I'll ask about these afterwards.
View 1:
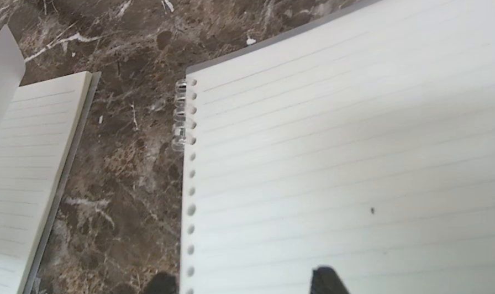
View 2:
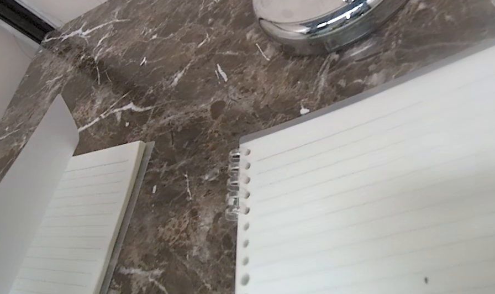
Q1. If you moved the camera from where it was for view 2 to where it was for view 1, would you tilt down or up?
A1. down

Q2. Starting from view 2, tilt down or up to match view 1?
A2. down

